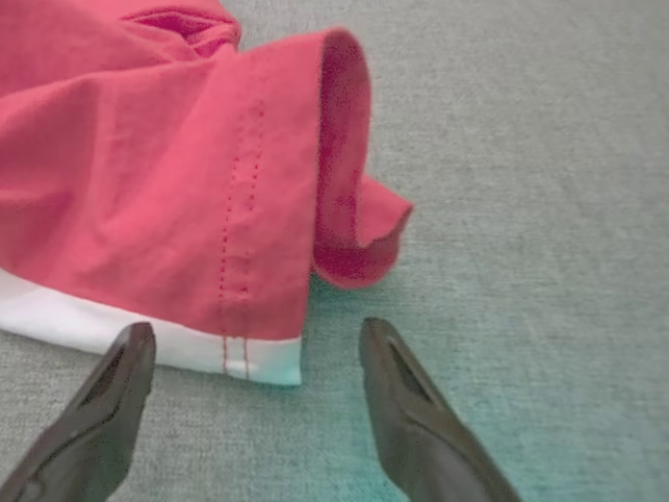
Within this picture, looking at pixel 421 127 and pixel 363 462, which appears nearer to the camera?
pixel 363 462

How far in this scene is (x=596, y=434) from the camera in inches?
5.37

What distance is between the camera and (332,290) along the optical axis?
0.151 m

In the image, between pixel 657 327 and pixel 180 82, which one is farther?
pixel 657 327

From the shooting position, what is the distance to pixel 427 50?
9.38 inches

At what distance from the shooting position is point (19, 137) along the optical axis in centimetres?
12.4

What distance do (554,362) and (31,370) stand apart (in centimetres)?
14.1

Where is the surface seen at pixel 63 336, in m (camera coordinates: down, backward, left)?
(0.022, -0.124, 0.070)

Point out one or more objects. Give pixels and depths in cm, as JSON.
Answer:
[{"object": "shorts", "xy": [20, 140], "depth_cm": 12.5}]

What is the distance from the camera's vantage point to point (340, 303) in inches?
5.85

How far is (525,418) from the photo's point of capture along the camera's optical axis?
0.447ft

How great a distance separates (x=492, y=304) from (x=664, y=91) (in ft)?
0.469

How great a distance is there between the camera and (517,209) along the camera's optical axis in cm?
18.1

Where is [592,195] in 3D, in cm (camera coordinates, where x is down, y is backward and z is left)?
(-1.8, -18.9, -8.5)

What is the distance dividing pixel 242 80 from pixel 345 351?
7.3 cm

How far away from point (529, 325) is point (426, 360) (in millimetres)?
33

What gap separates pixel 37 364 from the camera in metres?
0.126

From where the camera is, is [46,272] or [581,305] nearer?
[46,272]
